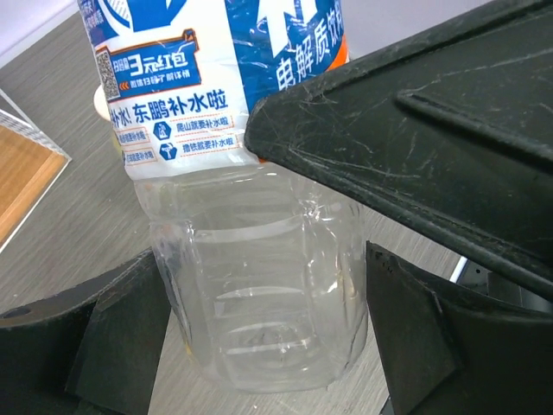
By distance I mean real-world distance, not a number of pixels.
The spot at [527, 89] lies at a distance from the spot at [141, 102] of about 82 mm.
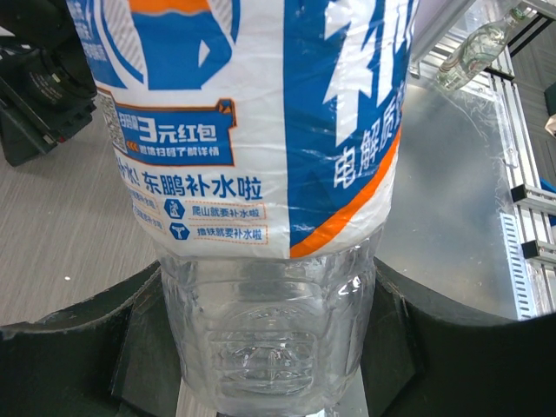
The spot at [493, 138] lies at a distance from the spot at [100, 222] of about 751 mm.
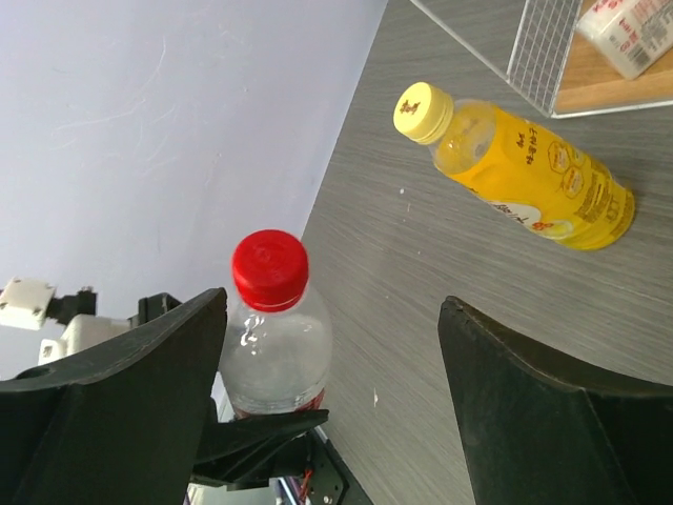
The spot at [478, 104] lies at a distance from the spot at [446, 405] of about 307 mm.
